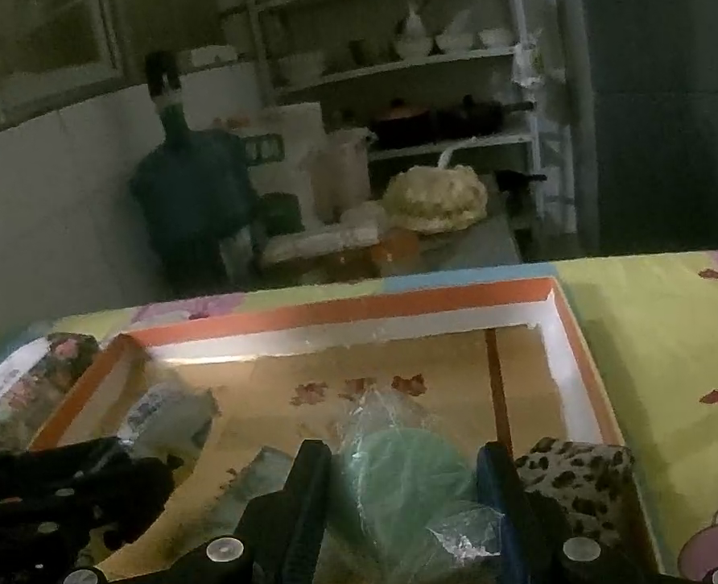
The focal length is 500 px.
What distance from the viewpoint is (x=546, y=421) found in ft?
0.696

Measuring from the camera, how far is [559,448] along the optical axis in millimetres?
159

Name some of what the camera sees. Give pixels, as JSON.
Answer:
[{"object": "clear plastic bag", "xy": [411, 500]}]

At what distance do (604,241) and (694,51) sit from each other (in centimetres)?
82.6

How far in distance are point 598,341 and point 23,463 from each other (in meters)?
0.294

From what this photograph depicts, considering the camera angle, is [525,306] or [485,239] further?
[485,239]

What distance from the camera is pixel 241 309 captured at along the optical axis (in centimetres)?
40.1

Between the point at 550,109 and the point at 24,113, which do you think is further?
the point at 550,109

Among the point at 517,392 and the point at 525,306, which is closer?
the point at 517,392

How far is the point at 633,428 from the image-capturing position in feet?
0.633

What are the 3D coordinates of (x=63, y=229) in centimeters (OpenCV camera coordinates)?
(-55.4, -12.2, 80.2)

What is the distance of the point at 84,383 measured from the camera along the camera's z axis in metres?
0.286

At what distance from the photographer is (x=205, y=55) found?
4.638 ft

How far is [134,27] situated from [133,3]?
0.085 m

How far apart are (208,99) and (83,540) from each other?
59.29 inches

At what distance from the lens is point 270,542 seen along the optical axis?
0.253 feet

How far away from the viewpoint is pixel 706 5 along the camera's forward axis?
120.1cm

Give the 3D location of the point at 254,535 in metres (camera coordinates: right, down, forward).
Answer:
(-0.020, 0.043, 0.080)
